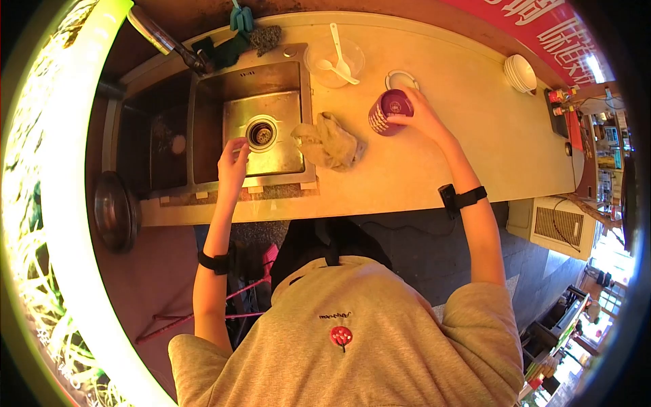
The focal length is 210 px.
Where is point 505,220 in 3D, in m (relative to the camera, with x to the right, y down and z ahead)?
(1.756, 0.153, 1.393)

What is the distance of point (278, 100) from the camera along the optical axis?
66.7 centimetres

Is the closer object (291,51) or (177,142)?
(291,51)

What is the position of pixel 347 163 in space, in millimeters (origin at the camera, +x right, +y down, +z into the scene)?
(62, -92, 463)

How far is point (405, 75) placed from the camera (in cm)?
45.9

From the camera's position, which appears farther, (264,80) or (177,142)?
(177,142)

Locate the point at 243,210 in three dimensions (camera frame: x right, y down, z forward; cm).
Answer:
(-19.7, 1.4, 51.6)

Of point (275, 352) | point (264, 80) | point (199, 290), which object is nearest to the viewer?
point (275, 352)

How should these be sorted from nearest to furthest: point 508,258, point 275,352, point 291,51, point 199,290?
1. point 275,352
2. point 199,290
3. point 291,51
4. point 508,258

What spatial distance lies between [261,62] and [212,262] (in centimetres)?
52.1

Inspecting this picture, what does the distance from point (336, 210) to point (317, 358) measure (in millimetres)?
384

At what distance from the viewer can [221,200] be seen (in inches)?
12.78

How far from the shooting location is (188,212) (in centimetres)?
51.4

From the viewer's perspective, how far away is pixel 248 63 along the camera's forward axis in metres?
0.468

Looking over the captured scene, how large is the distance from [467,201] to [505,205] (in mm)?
1780

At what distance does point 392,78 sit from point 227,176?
0.471m

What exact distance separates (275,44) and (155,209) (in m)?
0.605

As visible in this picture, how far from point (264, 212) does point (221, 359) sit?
0.374m

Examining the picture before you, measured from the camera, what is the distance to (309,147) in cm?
47.6

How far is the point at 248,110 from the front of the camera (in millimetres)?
669

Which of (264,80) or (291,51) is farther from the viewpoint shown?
(264,80)

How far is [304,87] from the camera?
47.8cm

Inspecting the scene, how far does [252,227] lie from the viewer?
1.389 metres
